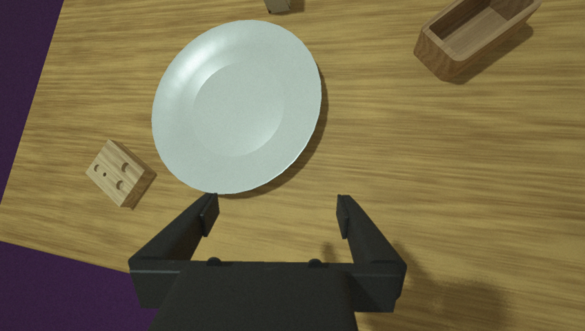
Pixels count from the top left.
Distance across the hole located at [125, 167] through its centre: 0.015 metres
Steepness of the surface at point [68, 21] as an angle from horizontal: 0 deg
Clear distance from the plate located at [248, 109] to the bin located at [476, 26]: 0.119 metres
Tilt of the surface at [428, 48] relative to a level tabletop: 90 deg
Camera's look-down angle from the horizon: 73 deg
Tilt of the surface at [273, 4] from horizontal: 90 deg
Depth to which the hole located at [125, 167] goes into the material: 0.006 metres
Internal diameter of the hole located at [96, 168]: 0.011 metres
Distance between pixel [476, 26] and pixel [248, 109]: 0.296 metres
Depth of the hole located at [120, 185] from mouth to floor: 0.005 metres
